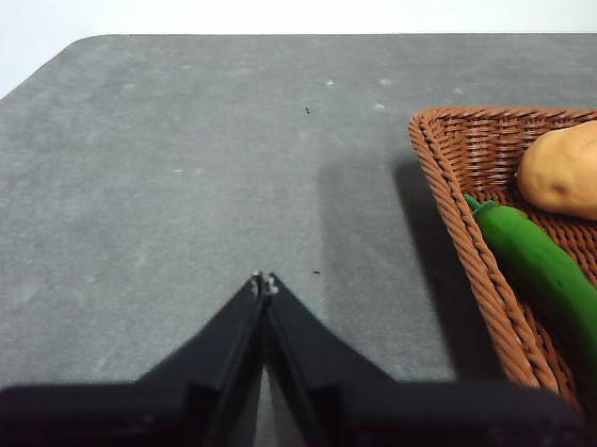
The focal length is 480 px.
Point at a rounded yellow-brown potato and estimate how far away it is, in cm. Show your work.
Location: (561, 171)
Edges: (556, 130), (556, 213)
Size in the image = 213 - 130 = 83 px
Physical size: about 5.5 cm
Distance from the camera = focal length * physical size / size in the image = 480 * 5.5 / 83 = 31.8 cm
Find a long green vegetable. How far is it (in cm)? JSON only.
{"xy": [543, 277], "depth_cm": 25.3}
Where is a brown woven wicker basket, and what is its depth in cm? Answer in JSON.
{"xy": [468, 235], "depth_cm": 23.8}
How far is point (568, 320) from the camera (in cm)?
24.0
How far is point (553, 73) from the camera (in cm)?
58.1
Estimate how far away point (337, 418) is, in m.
0.057
